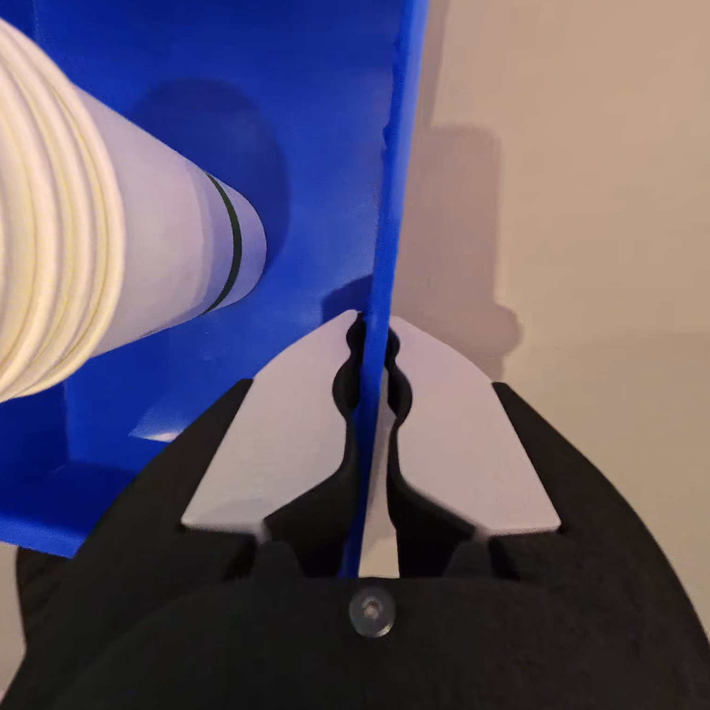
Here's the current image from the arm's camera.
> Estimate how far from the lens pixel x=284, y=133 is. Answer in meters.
0.175 meters
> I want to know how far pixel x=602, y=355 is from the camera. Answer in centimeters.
17.3 centimeters
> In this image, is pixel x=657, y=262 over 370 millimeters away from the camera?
no
